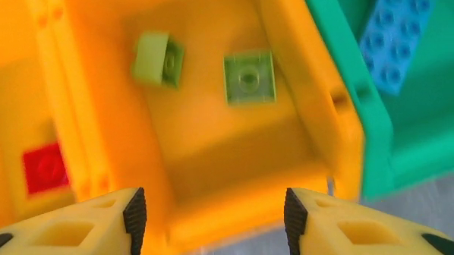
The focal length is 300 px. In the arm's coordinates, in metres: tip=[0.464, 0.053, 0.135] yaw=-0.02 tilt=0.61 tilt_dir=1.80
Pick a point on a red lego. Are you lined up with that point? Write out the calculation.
Red lego: pixel (44, 168)
Going straight down, the gripper lands at: (243, 164)
Offset right in the image ≈ -0.129 m
Offset up in the image ≈ -0.003 m
Image right, in the arm's axes = (cos(yaw), sin(yaw)) = (cos(-0.02), sin(-0.02)) = (1.000, -0.020)
Image up, in the arm's axes = (-sin(yaw), cos(yaw)) = (0.020, 1.000)
Move = offset right · image right + offset up · image up = -0.129 · (1.000, -0.020) + (-0.003) · (0.020, 1.000) = (-0.129, 0.000) m
New position = tip + move = (0.464, 0.053) + (-0.129, 0.000) = (0.335, 0.053) m
Distance to move = √((-0.129)² + 0.000²) = 0.129 m
Lined up (within 0.02 m)? 0.129 ≥ 0.02, so no
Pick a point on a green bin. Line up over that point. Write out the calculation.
Green bin: pixel (424, 115)
Going straight down, the gripper lands at: (243, 164)
Offset right in the image ≈ 0.118 m
Offset up in the image ≈ 0.032 m
Image right, in the arm's axes = (cos(yaw), sin(yaw)) = (cos(-0.02), sin(-0.02)) = (1.000, -0.020)
Image up, in the arm's axes = (-sin(yaw), cos(yaw)) = (0.020, 1.000)
Move = offset right · image right + offset up · image up = 0.118 · (1.000, -0.020) + 0.032 · (0.020, 1.000) = (0.119, 0.030) m
New position = tip + move = (0.464, 0.053) + (0.119, 0.030) = (0.583, 0.083) m
Distance to move = √(0.119² + 0.030²) = 0.123 m
Lined up before moving (within 0.02 m)? 0.123 ≥ 0.02, so no
